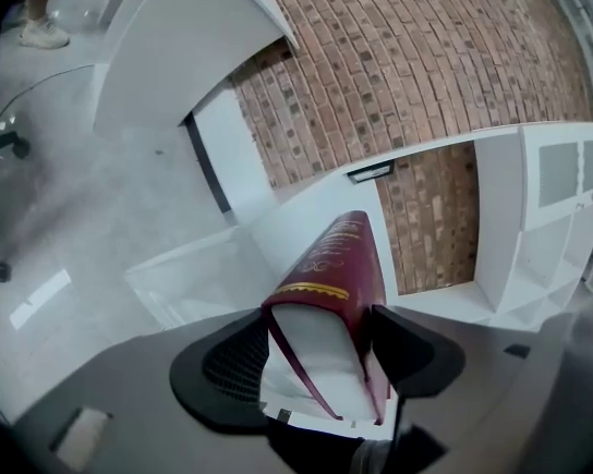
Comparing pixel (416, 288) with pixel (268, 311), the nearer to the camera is pixel (268, 311).
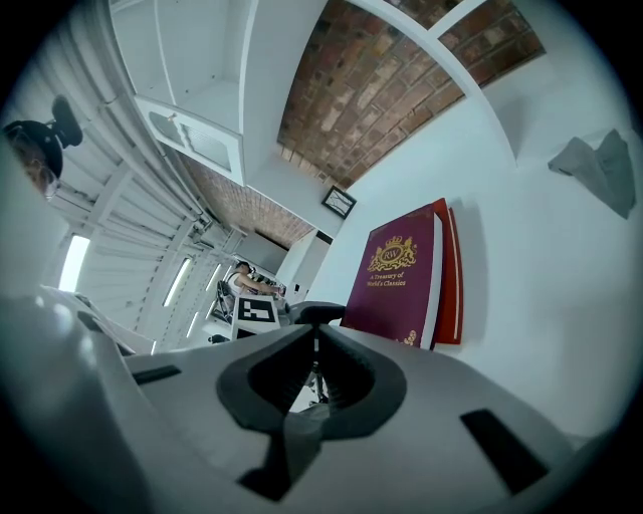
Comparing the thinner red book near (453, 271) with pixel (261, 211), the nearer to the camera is the thinner red book near (453, 271).
